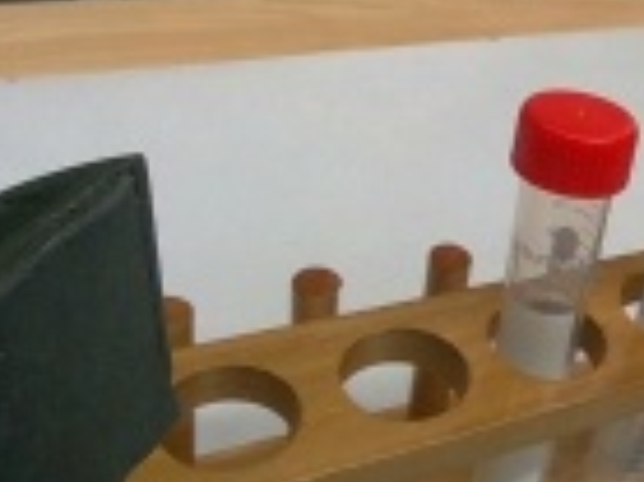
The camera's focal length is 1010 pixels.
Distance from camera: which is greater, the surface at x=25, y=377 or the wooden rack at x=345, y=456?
wooden rack at x=345, y=456
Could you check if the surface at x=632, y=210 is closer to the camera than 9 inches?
Nope.
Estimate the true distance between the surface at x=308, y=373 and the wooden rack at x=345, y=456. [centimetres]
1.8
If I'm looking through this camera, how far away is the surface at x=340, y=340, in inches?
7.4
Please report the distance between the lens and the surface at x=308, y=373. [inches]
7.1
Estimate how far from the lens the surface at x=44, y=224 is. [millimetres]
76
